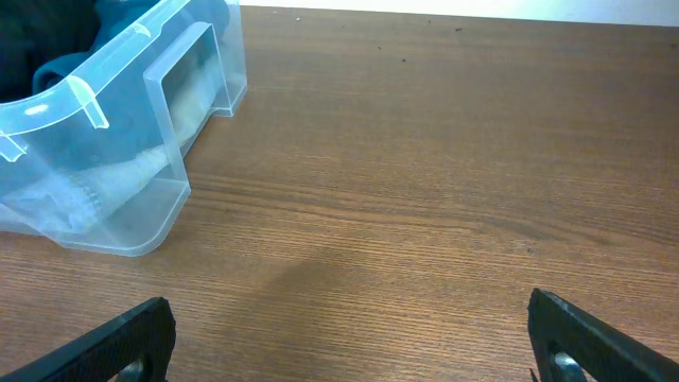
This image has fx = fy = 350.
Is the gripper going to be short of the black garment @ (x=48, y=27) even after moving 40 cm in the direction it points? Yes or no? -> no
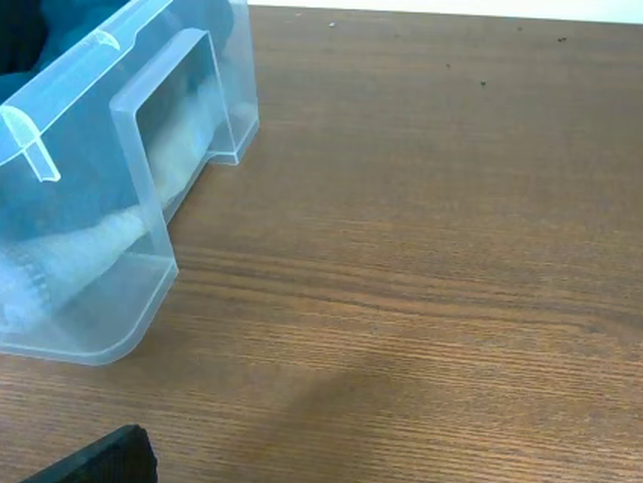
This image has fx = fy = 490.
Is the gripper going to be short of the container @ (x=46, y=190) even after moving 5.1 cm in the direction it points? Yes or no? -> yes
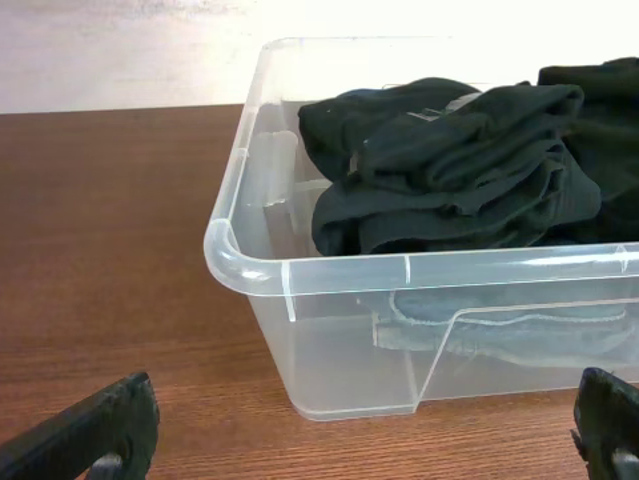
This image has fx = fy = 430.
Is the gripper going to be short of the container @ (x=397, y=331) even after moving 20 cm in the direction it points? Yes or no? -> no
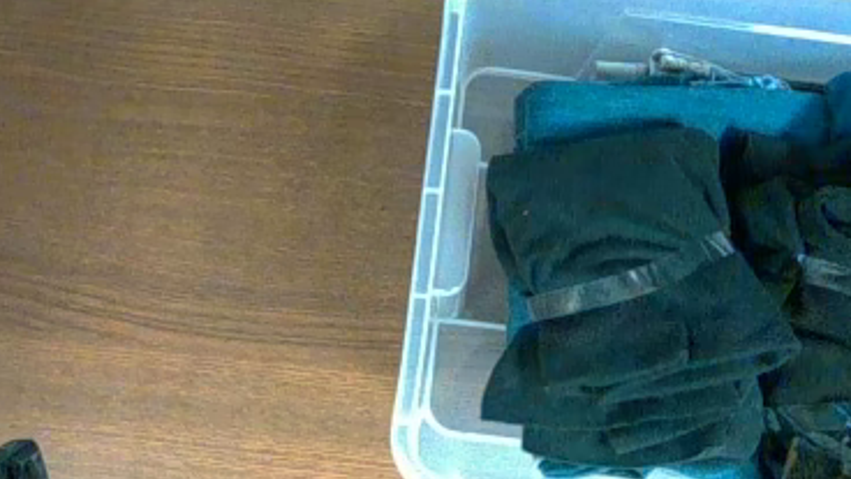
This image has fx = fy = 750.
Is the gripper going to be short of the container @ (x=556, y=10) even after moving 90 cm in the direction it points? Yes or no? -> no
